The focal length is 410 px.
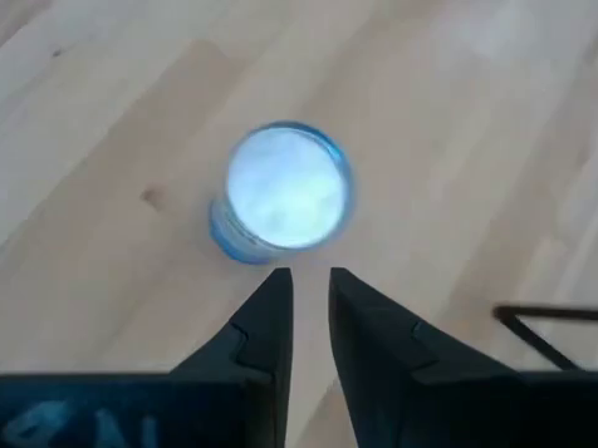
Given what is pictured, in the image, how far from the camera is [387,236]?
32.8 centimetres

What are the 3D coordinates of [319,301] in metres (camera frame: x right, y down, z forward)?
(0.015, 0.057, 0.302)

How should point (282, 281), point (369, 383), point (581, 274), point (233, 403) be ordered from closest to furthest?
1. point (233, 403)
2. point (369, 383)
3. point (282, 281)
4. point (581, 274)

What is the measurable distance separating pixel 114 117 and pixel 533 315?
0.34m

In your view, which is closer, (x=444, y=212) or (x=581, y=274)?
(x=444, y=212)

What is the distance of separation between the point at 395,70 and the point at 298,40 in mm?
88

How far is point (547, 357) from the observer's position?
1.149 feet

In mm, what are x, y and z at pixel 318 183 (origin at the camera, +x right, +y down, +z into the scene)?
(9, -20, 210)

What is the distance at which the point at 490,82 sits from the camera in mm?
387

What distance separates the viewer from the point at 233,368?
58mm

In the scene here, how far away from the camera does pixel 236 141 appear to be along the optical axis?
1.001 feet

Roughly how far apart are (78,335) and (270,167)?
0.549 feet

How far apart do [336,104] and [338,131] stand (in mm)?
23

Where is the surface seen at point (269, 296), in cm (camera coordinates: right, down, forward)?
(-0.6, 1.5, 8.6)

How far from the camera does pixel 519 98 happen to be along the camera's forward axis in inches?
15.49

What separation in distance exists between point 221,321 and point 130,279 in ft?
0.22

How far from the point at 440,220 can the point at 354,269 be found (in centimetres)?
8.8

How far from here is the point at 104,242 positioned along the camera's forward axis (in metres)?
0.27

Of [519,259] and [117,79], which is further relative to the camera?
[519,259]

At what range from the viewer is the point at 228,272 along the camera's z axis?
28.6 cm

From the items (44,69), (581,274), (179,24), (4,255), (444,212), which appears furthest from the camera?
(581,274)

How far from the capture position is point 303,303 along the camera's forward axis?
298mm

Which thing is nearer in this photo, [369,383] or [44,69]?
[369,383]
